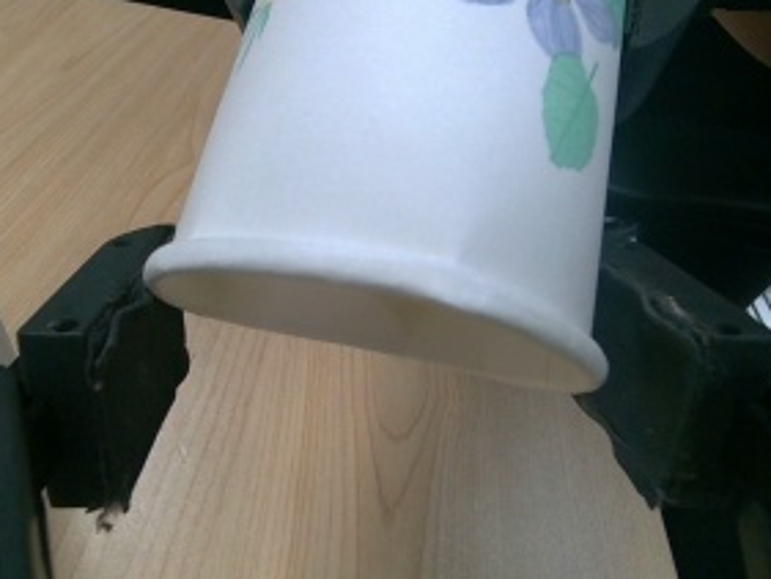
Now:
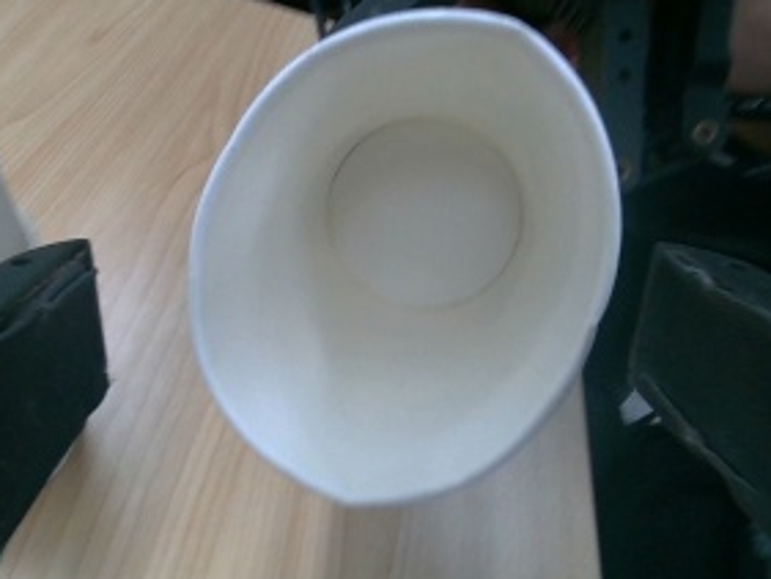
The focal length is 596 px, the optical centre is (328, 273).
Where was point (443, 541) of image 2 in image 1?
[478, 551]
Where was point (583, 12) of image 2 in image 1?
moved
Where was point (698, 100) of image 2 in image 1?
moved
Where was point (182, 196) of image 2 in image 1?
[159, 201]
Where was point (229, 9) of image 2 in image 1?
[207, 31]
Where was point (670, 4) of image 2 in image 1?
moved
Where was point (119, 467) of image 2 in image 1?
hidden
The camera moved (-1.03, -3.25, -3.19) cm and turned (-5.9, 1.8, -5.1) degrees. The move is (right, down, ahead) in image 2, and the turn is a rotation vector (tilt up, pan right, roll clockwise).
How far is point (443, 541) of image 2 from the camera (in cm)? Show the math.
In image 1: (478, 551)
Lens distortion: small
Corrected for the turn = (478, 551) rotated by (5.9, -1.8, 5.1) degrees = (431, 489)
Parallax in y = 489 - 541 = -52 px
Pixels from centre = 489 - 273 = 216 px
Depth = (focal length · move down - pixels from centre · move ahead) / parallax = (596 · (-3.25) - 216 · (-3.19)) / (-52) = (-1937 - (-689.04)) / (-52) = -1247.96 / (-52) = 24.0 cm
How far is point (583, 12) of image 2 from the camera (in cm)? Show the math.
In image 1: it moved, so can't triangulate
Depth ≈ 15.2 cm
